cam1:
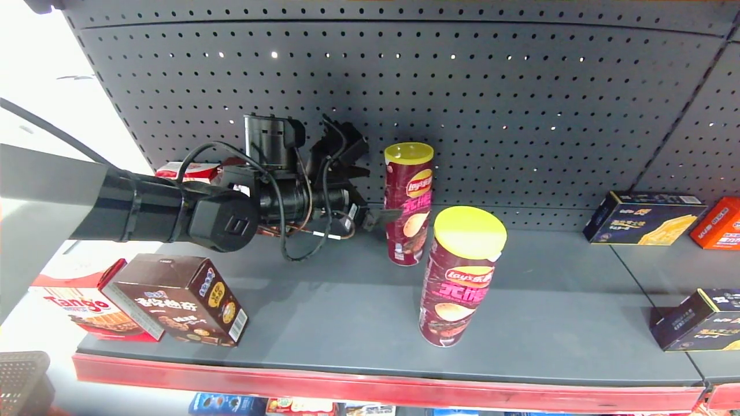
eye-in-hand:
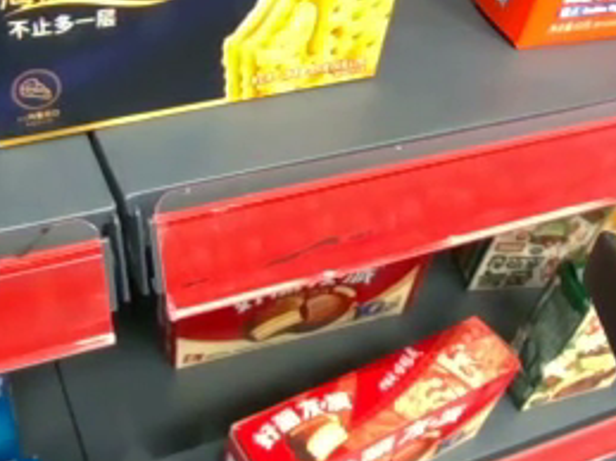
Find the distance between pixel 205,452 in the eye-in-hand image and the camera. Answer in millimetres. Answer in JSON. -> {"answer_mm": 639}
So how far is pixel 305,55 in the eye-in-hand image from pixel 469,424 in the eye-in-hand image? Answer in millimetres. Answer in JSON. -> {"answer_mm": 422}
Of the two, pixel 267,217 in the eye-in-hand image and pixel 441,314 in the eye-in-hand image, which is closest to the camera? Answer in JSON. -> {"answer": "pixel 267,217 in the eye-in-hand image"}
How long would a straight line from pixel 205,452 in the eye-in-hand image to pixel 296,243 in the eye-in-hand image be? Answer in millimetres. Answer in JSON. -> {"answer_mm": 406}
